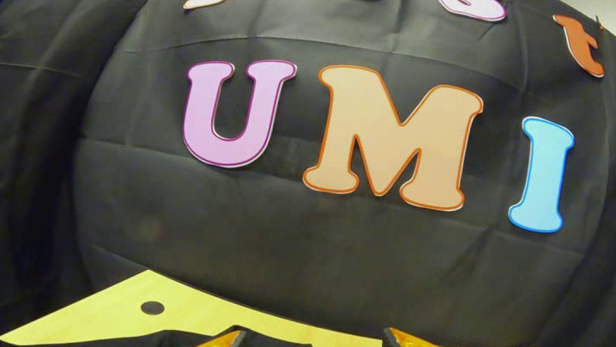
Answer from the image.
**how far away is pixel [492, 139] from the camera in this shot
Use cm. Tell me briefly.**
Pixel [492, 139] appears at a camera distance of 54.1 cm.

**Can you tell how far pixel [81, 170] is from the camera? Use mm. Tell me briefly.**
The distance between the lens and pixel [81, 170] is 773 mm.

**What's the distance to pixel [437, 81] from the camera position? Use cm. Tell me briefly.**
Pixel [437, 81] sits 57.1 cm from the camera.

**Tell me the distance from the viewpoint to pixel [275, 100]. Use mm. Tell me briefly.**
The z-distance from the camera to pixel [275, 100] is 630 mm.

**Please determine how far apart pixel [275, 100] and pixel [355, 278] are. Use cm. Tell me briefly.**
Measured point to point, pixel [275, 100] and pixel [355, 278] are 49.3 cm apart.

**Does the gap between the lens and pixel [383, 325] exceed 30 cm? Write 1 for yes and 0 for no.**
1

